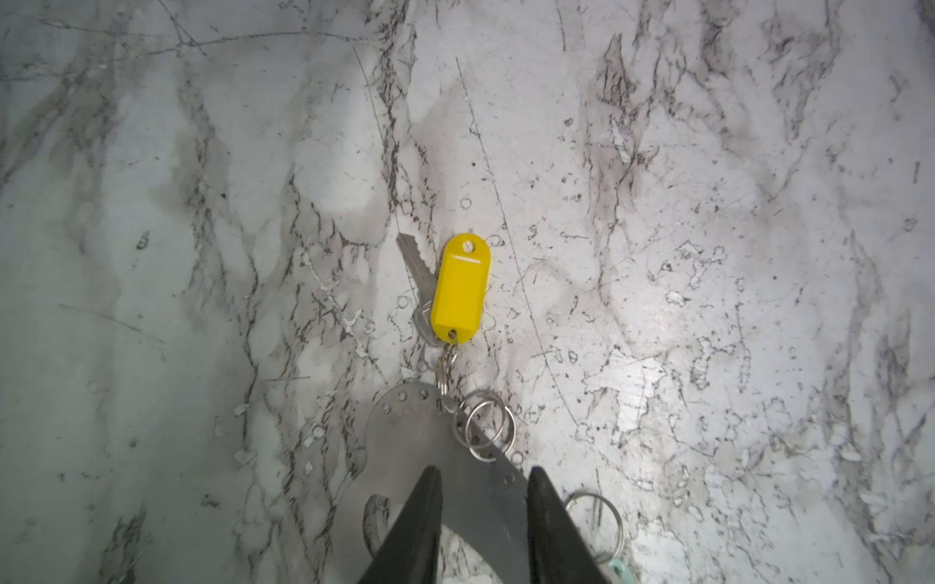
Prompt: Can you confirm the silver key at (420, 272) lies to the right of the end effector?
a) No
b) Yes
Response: a)

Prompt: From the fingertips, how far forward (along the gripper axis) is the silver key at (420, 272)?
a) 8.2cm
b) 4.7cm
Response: a)

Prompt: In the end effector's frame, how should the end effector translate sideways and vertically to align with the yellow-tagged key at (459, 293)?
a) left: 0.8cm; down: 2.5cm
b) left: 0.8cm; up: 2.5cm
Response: b)

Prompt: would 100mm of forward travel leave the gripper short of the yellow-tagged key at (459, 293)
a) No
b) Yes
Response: a)

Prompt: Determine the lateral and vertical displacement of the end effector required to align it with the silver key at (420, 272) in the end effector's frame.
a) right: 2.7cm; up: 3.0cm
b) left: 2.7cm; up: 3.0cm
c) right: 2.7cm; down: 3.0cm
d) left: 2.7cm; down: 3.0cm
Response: b)

